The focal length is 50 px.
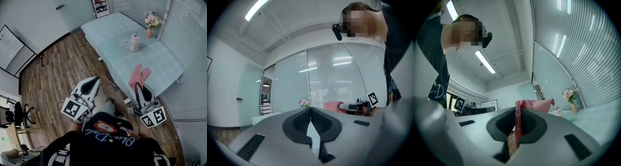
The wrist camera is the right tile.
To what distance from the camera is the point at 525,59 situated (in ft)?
8.009

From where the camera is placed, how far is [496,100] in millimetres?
2187

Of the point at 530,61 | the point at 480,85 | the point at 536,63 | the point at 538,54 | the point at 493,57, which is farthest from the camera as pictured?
the point at 480,85

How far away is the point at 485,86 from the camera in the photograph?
3020 millimetres

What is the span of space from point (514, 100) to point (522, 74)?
169.0cm

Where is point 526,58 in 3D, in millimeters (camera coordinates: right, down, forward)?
(347, -1175, 2196)

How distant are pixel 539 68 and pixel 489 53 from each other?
7.250 ft

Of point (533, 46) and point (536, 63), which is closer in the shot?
point (533, 46)

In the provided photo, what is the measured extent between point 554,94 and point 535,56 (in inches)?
42.71

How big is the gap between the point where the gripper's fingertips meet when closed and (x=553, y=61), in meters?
0.903

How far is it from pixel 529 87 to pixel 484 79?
10.050 feet

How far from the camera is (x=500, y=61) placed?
2390 millimetres

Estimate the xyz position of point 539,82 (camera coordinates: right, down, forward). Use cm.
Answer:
(69.6, 0.0, 161.1)

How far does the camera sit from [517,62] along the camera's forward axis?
2.589 m

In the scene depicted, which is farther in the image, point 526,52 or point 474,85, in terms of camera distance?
point 474,85

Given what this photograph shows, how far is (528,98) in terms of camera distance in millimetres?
2312

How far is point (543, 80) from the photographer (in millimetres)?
1264

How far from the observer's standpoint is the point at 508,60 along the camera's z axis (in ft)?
8.170

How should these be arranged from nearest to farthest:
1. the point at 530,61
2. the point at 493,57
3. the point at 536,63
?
1. the point at 536,63
2. the point at 530,61
3. the point at 493,57

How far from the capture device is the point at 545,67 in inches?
37.87

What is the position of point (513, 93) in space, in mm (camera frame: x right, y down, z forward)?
(-312, 616, 2591)

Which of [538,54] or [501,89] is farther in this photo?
[501,89]

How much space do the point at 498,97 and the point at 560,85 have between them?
2.838 m

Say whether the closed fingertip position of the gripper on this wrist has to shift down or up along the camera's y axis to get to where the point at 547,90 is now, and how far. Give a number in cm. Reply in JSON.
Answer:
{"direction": "down", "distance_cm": 14.2}

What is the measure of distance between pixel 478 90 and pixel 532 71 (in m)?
3.133

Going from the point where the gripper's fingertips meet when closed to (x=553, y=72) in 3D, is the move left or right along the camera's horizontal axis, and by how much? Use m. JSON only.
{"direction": "right", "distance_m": 0.627}

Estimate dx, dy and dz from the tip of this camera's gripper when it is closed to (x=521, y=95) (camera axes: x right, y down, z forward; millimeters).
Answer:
(144, 632, 2349)
